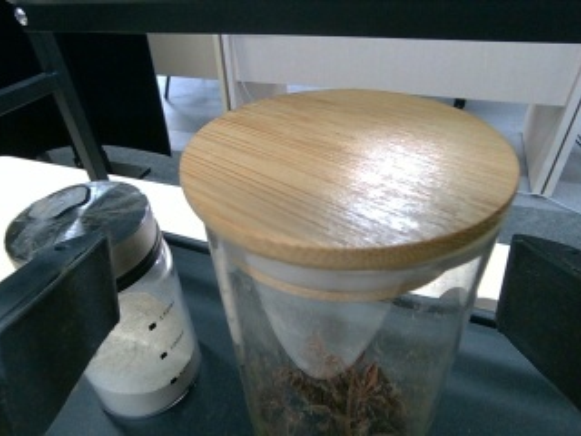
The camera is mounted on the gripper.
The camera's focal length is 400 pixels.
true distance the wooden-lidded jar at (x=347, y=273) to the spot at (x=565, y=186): 171.6 cm
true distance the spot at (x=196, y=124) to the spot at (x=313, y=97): 200.4 cm
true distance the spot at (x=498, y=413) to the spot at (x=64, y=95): 30.5 cm
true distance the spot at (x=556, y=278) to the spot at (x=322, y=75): 148.0 cm
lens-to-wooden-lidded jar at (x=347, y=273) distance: 6.3 cm
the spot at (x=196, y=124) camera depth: 199.8 cm
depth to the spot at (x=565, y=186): 146.7 cm
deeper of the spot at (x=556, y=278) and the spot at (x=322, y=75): the spot at (x=322, y=75)
